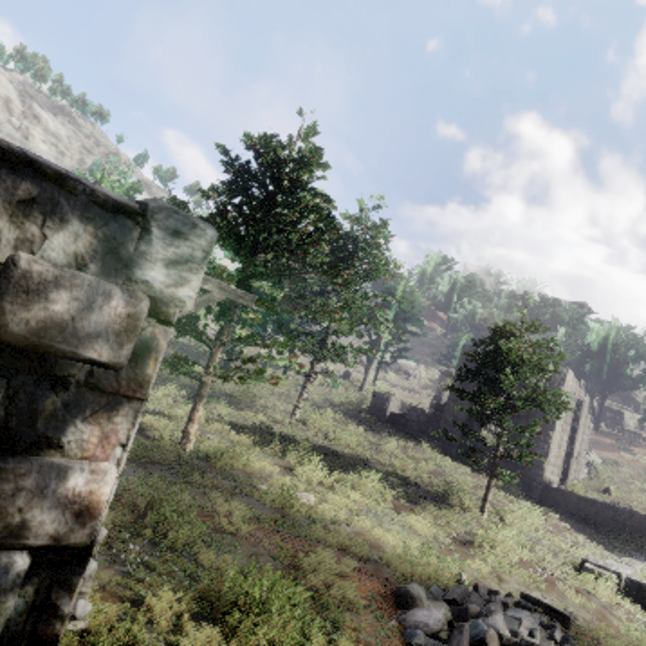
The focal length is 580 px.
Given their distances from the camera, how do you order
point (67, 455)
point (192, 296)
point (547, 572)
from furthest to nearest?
point (547, 572)
point (192, 296)
point (67, 455)

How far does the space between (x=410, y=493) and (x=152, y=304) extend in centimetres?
1928

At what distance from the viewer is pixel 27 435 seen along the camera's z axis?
9.01 ft

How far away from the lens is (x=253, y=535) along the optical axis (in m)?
12.2

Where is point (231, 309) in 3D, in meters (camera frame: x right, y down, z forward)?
(-2.80, -0.47, 18.50)

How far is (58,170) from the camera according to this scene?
2691 mm

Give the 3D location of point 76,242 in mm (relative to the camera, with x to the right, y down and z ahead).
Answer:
(-1131, -380, 2761)

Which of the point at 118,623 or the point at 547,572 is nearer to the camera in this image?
the point at 118,623

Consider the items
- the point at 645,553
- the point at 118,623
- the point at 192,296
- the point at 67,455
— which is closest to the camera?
the point at 67,455

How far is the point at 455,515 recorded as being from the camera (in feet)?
64.5

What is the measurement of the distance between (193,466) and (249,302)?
8.96 m

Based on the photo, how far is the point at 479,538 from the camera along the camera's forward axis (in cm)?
1779

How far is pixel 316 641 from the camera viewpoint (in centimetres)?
892

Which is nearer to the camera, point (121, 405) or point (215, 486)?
point (121, 405)

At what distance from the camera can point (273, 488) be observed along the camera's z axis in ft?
54.5

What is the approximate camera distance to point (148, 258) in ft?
9.84

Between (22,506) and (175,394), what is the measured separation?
23.6m

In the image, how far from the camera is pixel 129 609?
8434 mm

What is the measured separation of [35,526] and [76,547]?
274 millimetres

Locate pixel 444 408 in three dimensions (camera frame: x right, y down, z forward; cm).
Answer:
(690, 473, 3219)

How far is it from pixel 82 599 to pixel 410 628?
5.48 meters

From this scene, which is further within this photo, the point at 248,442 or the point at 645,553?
the point at 645,553

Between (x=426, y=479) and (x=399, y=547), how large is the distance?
8.48 m
